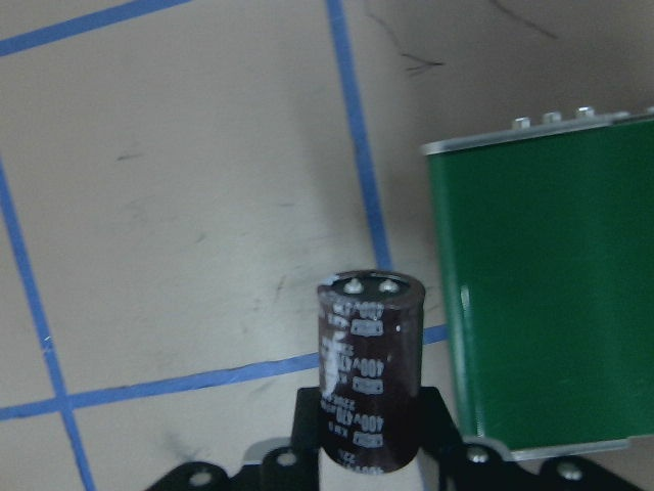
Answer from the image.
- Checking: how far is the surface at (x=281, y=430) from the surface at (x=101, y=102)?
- The distance is about 247 millimetres.
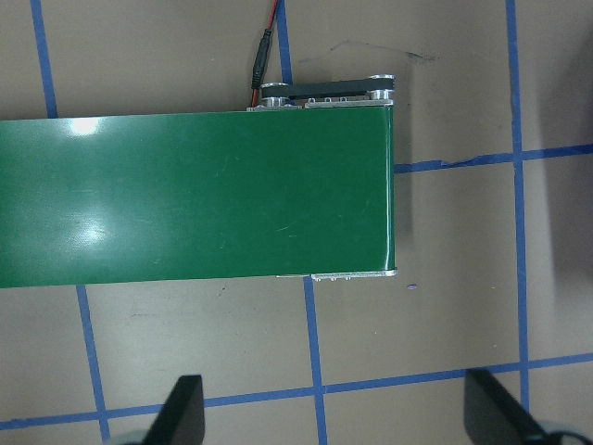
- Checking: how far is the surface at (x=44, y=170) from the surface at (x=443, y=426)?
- The distance is about 501 millimetres.
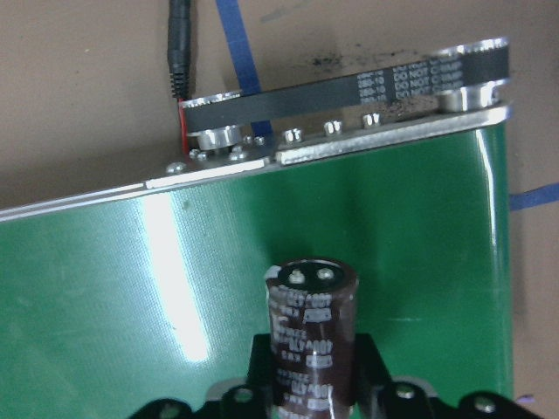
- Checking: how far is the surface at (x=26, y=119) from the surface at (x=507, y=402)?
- The distance is about 242 millimetres.
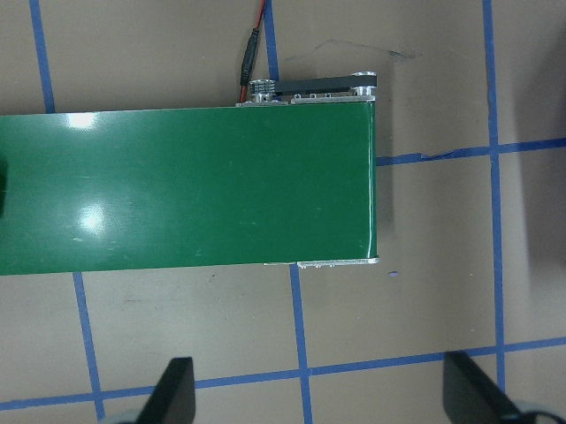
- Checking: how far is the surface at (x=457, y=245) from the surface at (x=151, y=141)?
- The distance is about 354 millimetres.
